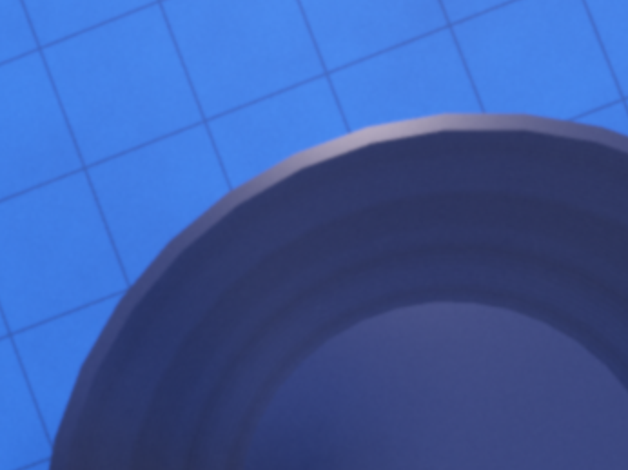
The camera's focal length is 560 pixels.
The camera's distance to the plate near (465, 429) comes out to 123 mm.
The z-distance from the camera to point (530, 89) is 134 mm.
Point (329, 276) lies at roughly 118 mm from the camera.
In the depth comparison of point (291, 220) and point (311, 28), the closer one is point (291, 220).
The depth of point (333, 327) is 122 mm.
